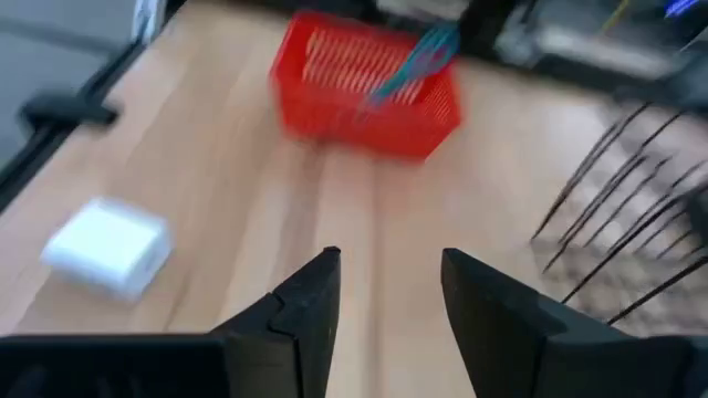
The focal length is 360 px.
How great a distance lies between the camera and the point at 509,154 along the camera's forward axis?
1.170 feet

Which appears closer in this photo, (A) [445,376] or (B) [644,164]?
(A) [445,376]

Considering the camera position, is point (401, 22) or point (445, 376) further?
point (401, 22)

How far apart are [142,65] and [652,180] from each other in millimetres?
521

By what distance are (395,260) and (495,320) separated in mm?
177

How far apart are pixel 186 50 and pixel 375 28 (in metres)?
0.217

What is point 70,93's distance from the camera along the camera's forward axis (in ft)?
0.877

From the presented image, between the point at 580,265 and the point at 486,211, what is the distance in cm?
8.3

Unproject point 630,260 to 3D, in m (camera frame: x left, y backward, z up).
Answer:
(-0.232, -0.299, -0.049)

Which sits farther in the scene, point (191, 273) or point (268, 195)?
point (268, 195)

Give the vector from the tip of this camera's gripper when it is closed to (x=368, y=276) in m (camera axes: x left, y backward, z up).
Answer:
(0.001, -0.128, -0.031)

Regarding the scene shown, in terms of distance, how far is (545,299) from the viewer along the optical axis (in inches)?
2.85

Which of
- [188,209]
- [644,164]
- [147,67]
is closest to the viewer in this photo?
[188,209]

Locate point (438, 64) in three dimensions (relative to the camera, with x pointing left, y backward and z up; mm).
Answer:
(-78, -331, 127)

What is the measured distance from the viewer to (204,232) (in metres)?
0.230

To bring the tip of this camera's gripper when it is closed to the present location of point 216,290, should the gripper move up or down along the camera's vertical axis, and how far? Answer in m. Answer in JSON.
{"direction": "down", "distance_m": 0.033}

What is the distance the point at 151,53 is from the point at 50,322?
0.251 metres

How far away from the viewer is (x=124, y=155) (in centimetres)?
25.3

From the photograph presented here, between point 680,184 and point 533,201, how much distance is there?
0.686ft

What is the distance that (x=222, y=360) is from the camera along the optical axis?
0.117 feet

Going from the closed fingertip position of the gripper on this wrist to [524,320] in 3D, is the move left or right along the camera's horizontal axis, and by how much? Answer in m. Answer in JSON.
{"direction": "right", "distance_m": 0.020}

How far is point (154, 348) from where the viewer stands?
3.5 centimetres

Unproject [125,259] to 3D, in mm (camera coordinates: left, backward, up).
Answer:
(117, -182, -29)

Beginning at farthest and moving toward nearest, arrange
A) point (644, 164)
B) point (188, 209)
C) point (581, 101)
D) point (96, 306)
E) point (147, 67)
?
point (581, 101), point (644, 164), point (147, 67), point (188, 209), point (96, 306)

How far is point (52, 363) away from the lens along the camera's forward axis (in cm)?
3.6

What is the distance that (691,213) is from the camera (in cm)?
34.5

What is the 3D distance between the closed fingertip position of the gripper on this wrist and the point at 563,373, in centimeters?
6.0
